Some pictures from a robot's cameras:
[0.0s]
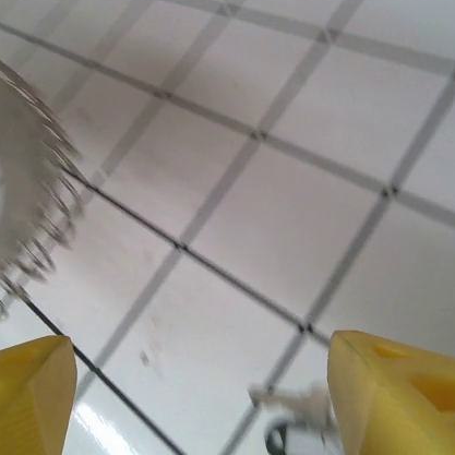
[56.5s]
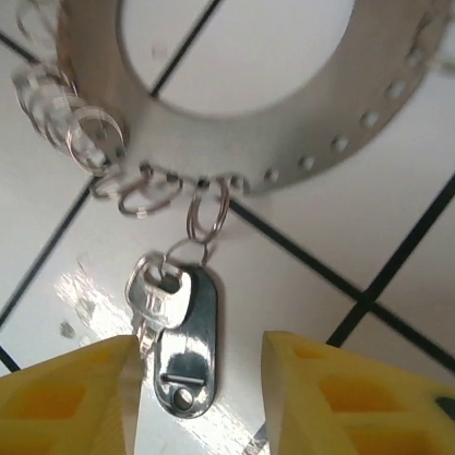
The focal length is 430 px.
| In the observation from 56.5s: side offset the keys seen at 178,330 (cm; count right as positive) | -0.6 |
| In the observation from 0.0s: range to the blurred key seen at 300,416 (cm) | 23.3 |
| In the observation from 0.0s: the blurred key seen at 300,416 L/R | right |
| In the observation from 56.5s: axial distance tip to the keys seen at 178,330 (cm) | 4.1 |
